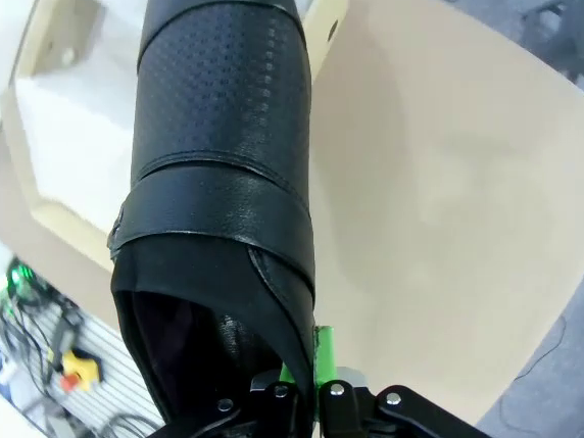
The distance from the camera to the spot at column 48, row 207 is 19 inches.
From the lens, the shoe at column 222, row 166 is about 4 inches away.
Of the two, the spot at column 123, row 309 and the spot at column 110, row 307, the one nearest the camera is the spot at column 123, row 309.
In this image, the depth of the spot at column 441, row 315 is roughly 16 inches.
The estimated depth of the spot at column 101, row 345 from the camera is 28 inches.
